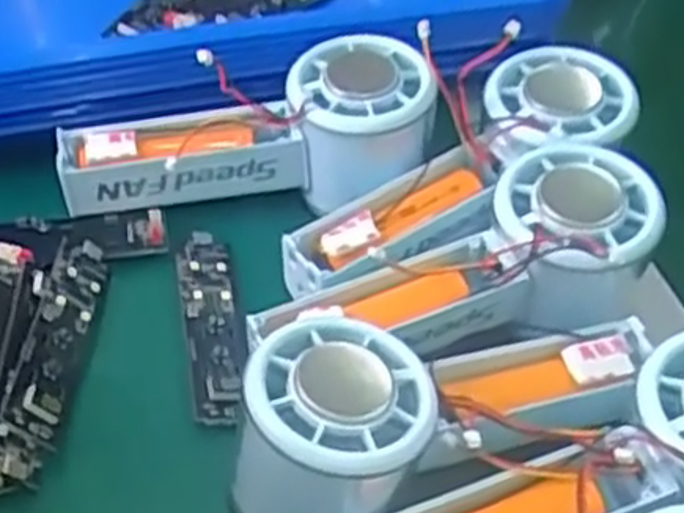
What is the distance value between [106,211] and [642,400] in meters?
0.22

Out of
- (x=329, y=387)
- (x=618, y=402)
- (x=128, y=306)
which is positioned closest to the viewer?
(x=329, y=387)

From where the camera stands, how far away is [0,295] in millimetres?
383

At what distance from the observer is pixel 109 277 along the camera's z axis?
400 millimetres

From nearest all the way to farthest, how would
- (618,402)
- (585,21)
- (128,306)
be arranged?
1. (618,402)
2. (128,306)
3. (585,21)

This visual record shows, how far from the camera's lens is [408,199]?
40.6cm

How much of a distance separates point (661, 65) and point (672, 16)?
0.109ft

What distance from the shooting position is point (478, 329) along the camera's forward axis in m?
0.38

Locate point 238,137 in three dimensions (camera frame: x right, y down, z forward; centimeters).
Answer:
(-4.2, -4.7, 41.9)

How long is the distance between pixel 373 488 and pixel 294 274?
10.5cm

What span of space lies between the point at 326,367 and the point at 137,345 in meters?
0.10

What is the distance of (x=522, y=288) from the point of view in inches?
14.81

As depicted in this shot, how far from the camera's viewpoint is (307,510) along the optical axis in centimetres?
31.2

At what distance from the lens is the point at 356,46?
427mm

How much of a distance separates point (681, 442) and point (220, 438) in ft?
0.49

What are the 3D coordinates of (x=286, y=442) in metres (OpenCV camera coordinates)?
(-0.016, 0.053, 0.298)

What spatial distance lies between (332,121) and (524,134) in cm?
7.3

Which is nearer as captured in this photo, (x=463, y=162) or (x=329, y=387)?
(x=329, y=387)

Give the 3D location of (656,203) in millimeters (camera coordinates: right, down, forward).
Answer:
(109, -18, 377)

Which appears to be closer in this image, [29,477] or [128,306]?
[29,477]

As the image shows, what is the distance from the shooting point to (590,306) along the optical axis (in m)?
0.38

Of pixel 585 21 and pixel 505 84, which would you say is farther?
pixel 585 21

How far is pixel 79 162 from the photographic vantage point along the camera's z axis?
41.7 cm
